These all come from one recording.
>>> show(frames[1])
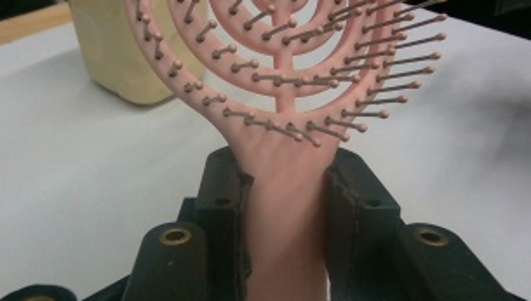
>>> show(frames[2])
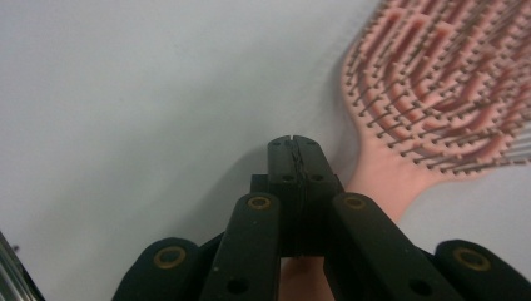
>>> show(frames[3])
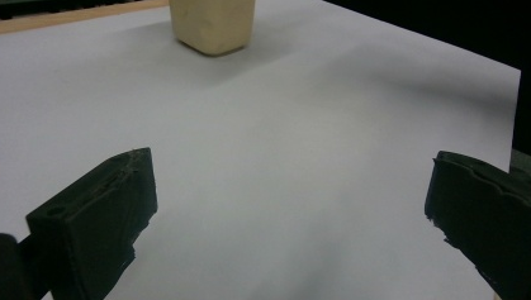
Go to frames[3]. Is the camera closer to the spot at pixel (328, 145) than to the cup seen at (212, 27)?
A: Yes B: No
A: Yes
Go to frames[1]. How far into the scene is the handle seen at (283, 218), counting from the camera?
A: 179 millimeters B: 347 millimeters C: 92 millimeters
C: 92 millimeters
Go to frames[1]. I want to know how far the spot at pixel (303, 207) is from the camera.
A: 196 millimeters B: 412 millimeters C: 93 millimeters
C: 93 millimeters
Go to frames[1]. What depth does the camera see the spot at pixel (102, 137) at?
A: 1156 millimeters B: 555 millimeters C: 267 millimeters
C: 267 millimeters
